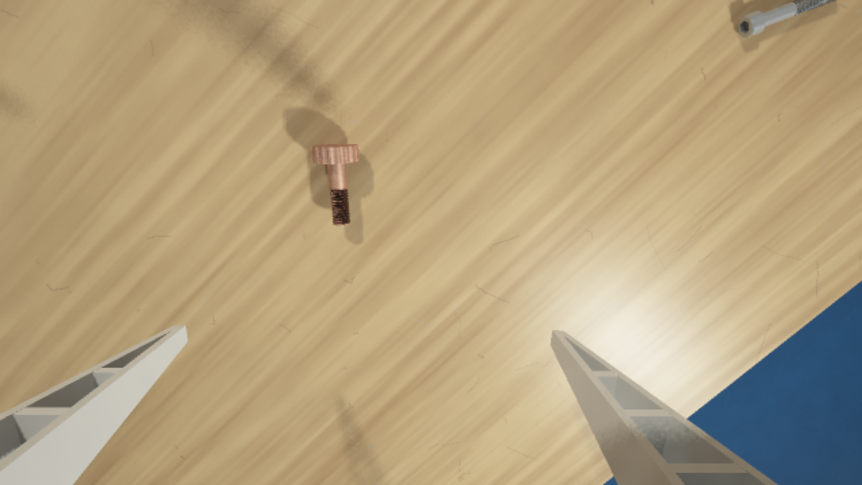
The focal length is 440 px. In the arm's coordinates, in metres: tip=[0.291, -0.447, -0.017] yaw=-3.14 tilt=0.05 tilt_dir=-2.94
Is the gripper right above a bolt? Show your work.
Bolt: pixel (337, 175)
Going straight down, the gripper lands at: (378, 252)
Gap right in the picture ≈ -0.017 m
Gap up in the picture ≈ 0.038 m
Picture right, in the arm's axes = (cos(yaw), sin(yaw)) = (cos(-3.14), sin(-3.14)) = (-1.000, -0.002)
Picture up, in the arm's axes = (-sin(yaw), cos(yaw)) = (0.002, -1.000)
Move = gap right * picture right + gap up * picture up = -0.017 * (-1.000, -0.002) + 0.038 * (0.002, -1.000) = (0.017, -0.038) m
Goal = tip + move = (0.291, -0.447) + (0.017, -0.038) = (0.308, -0.485) m
Length of the move = sqrt(0.017^2 + (-0.038)^2) = 0.042 m
Lined up (within 0.02 m)? 0.042 >= 0.02, so no
